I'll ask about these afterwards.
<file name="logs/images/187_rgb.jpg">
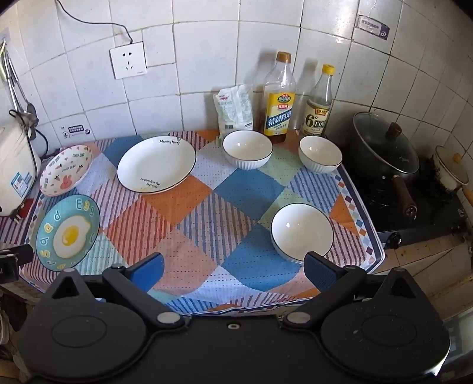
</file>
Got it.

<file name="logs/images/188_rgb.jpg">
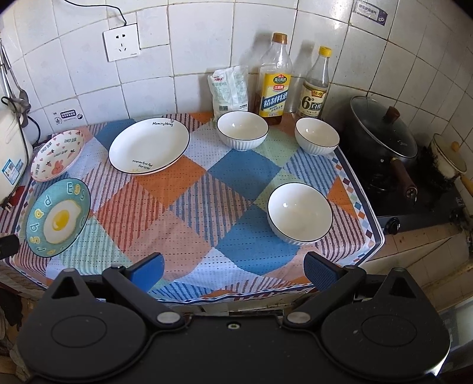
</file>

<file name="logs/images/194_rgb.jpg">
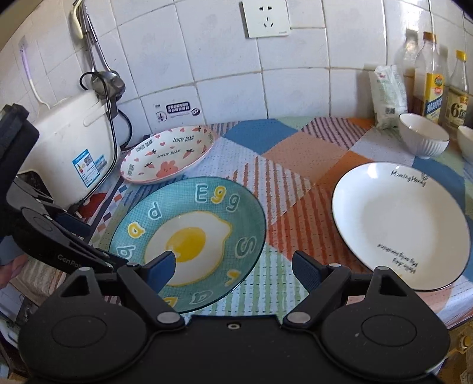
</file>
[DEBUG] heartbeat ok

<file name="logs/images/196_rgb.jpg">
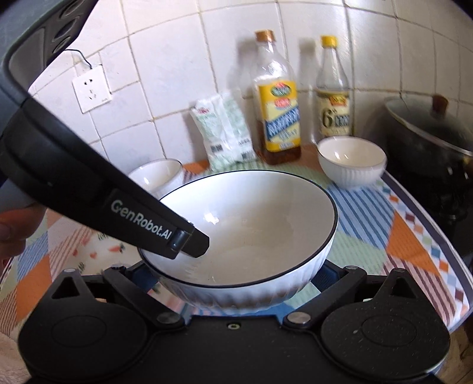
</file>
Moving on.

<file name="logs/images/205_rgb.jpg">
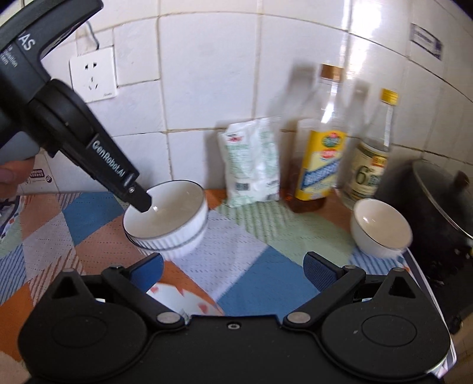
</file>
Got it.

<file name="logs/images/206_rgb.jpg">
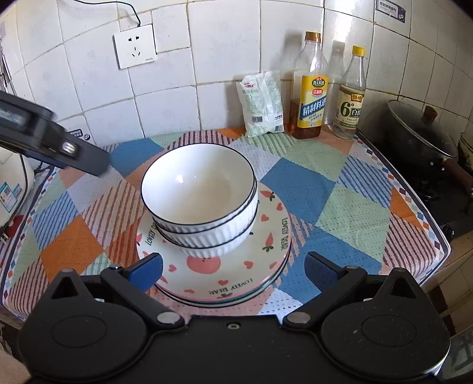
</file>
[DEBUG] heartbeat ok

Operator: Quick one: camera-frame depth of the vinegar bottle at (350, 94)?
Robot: ~16.9 inches.
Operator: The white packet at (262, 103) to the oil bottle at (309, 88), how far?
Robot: ~4.5 inches.
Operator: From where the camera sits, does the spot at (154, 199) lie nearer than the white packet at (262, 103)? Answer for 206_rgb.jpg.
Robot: Yes.
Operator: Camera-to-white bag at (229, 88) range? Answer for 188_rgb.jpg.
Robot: ~20.4 inches.
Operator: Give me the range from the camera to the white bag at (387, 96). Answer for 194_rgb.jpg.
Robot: ~13.9 inches.
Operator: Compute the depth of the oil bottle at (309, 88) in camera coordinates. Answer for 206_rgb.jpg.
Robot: ~16.3 inches.
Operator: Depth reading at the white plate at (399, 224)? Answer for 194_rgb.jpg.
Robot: ~8.7 inches.
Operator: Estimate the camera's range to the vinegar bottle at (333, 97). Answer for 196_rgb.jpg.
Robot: ~13.7 inches.
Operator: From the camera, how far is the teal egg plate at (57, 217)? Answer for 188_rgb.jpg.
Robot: ~15.1 inches.
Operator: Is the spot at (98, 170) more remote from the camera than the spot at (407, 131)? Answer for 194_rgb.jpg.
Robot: Yes.
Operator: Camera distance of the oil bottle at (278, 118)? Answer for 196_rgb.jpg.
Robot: ~14.9 inches.
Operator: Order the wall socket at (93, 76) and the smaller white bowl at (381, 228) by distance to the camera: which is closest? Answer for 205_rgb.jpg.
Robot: The wall socket.
